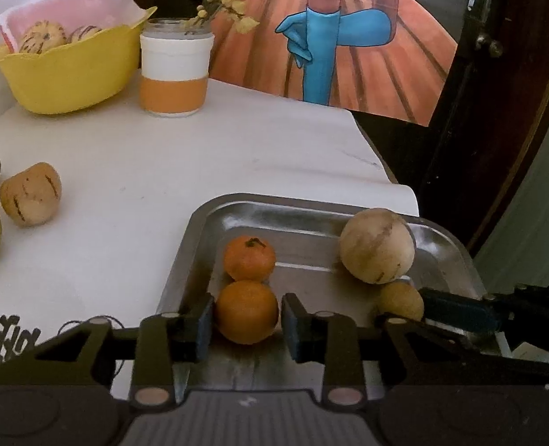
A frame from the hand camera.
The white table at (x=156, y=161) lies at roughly 272 millimetres from the camera.
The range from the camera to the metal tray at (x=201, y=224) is 207 millimetres.
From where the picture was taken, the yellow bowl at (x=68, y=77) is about 262 millimetres away.
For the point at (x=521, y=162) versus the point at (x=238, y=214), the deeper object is the point at (x=521, y=162).
